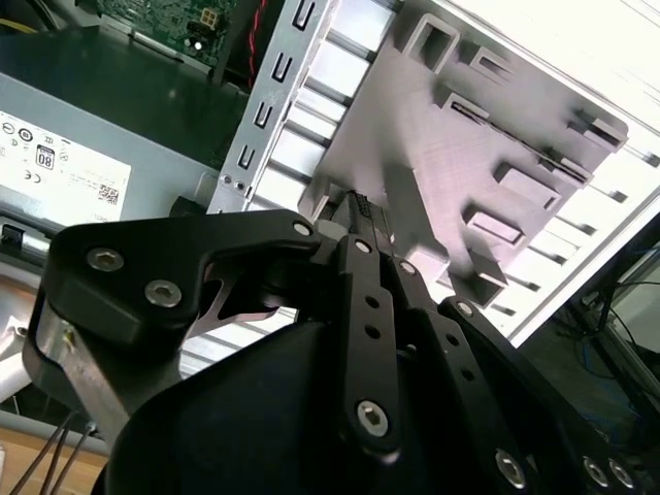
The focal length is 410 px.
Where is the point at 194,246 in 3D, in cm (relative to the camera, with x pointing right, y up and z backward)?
(-3.0, -0.1, -9.2)

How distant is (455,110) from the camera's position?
31.4 cm

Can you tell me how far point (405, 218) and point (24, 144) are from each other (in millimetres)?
229

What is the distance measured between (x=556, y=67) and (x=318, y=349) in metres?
0.338

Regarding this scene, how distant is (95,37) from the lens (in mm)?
280

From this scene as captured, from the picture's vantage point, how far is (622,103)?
33.3cm

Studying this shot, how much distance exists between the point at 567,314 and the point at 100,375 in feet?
4.722

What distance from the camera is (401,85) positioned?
0.327 meters

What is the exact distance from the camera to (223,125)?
25.9 cm

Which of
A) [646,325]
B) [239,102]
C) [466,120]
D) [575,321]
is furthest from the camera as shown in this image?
[646,325]

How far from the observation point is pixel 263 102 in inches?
6.96

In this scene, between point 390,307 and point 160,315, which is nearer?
point 160,315

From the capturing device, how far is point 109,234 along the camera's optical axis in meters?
0.084

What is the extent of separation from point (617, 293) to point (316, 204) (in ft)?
4.292

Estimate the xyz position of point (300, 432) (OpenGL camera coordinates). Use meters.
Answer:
(-0.005, -0.031, -0.067)

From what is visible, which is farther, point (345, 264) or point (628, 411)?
point (628, 411)

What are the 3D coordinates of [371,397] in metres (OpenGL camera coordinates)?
(0.007, -0.026, -0.069)

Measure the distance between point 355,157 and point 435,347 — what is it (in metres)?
0.287

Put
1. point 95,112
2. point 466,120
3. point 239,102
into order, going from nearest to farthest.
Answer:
point 95,112 → point 239,102 → point 466,120

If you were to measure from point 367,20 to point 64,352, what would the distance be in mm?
311

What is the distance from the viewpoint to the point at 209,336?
488mm

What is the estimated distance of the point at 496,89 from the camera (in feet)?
1.064

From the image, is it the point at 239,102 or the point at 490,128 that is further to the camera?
the point at 490,128
